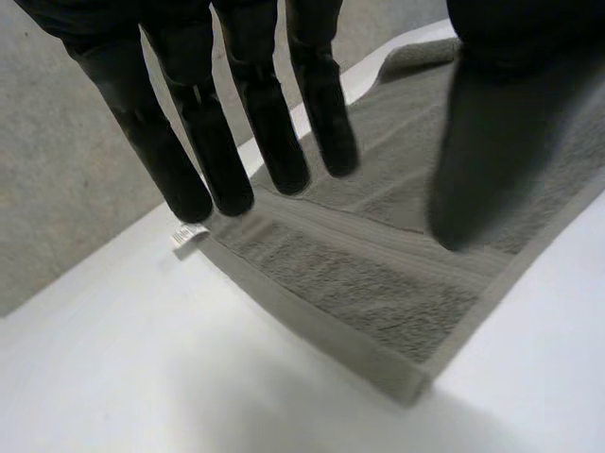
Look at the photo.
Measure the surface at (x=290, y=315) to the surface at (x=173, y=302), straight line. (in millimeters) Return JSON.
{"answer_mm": 145}
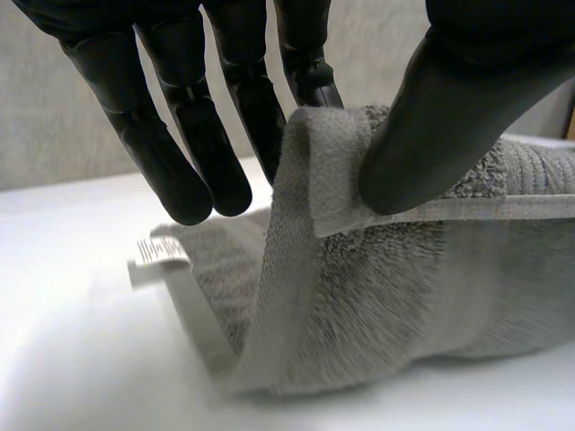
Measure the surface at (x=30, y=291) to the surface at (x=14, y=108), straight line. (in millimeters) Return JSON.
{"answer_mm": 418}
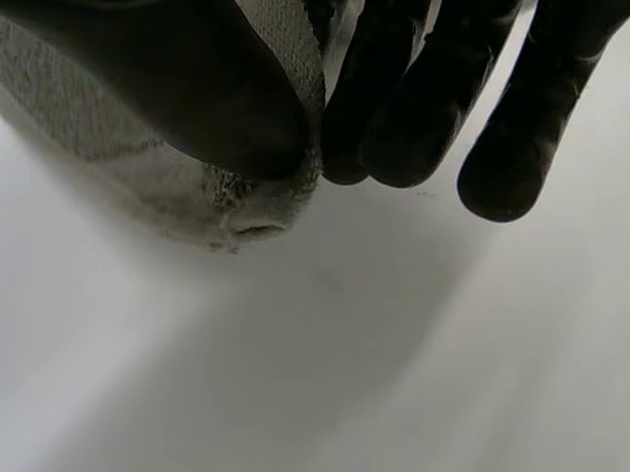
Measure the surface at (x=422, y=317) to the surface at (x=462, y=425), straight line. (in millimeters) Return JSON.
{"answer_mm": 43}
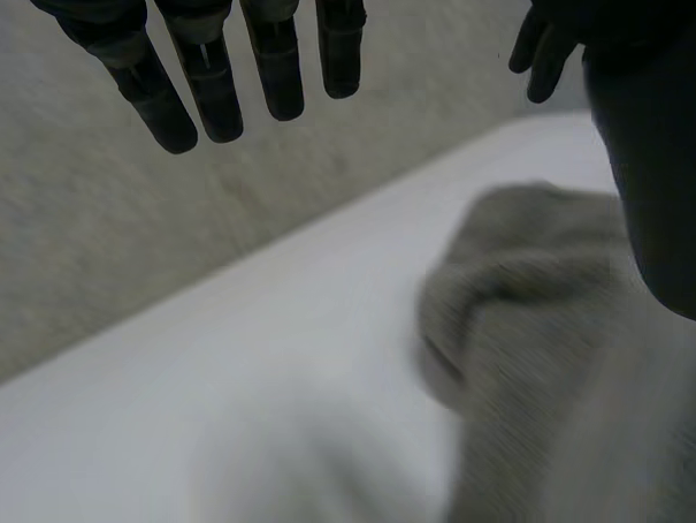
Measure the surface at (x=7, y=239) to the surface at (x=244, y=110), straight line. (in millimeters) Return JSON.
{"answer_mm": 357}
